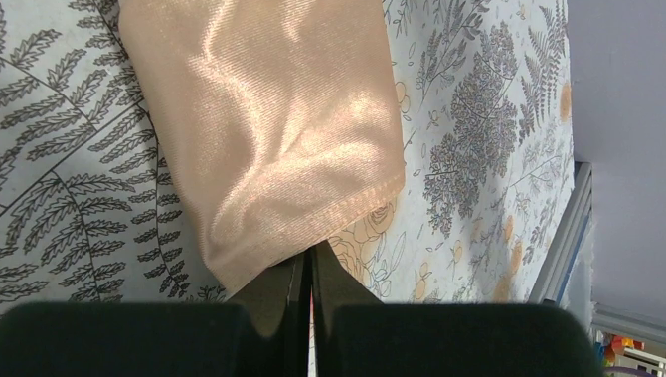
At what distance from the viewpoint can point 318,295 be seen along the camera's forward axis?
89mm

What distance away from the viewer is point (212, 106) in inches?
3.99

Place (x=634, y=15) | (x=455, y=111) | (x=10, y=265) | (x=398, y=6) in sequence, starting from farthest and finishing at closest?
(x=634, y=15), (x=455, y=111), (x=398, y=6), (x=10, y=265)

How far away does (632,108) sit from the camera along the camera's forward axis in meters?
0.50

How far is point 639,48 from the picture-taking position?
0.46m

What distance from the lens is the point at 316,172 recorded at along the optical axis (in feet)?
0.39

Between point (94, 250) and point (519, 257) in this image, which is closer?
point (94, 250)

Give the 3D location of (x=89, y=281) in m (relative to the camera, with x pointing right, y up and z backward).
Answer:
(-0.058, -0.022, -0.100)

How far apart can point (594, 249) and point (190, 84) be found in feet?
2.33

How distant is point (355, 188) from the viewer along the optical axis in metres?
0.13

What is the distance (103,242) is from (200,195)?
0.084 feet

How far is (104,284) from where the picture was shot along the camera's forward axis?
0.336ft

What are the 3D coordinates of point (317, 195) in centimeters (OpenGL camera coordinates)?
(-0.4, -0.2, -11.8)

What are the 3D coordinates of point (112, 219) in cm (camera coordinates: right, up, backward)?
(-5.4, -0.8, -10.2)

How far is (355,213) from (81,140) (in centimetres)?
7.3

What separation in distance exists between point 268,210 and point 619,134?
557mm

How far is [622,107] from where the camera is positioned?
50.4 cm

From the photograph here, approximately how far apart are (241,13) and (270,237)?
0.06m

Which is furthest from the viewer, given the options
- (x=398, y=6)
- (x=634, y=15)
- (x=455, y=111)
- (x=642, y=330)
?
(x=642, y=330)

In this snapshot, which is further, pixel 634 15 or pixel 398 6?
pixel 634 15

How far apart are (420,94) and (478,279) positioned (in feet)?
0.51

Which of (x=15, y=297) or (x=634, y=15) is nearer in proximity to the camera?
(x=15, y=297)

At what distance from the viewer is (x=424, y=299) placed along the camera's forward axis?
9.46 inches
